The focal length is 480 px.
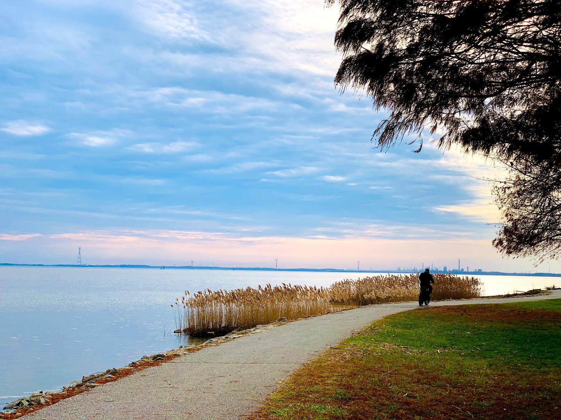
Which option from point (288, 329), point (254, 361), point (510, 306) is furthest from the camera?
point (510, 306)

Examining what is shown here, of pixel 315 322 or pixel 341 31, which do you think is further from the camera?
pixel 315 322

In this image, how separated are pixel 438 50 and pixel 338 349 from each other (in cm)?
776

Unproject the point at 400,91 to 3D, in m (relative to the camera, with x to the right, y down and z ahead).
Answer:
(1.52, -1.50, 6.00)

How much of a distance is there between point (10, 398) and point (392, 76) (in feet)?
41.5

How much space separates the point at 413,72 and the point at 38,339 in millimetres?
23620

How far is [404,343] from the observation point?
41.4 ft

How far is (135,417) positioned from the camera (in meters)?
6.27

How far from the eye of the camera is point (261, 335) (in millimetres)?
14430

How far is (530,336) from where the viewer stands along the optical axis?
14.0m

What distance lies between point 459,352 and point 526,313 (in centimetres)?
1000

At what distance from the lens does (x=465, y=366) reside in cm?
997

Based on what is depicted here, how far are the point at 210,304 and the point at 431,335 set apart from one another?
10.4 metres

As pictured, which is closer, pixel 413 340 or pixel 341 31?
pixel 341 31

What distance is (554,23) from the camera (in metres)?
5.23

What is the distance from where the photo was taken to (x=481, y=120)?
269 inches

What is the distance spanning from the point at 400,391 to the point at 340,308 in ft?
57.6

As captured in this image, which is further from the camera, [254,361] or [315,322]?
[315,322]

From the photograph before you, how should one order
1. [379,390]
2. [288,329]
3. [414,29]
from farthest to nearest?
1. [288,329]
2. [379,390]
3. [414,29]

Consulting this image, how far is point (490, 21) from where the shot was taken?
5203 millimetres

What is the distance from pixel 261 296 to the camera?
21.0 metres

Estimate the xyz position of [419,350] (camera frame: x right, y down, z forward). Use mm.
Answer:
(3451, 3486, 11766)

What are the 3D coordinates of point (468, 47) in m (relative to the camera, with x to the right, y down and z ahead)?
(2.20, -1.91, 5.57)
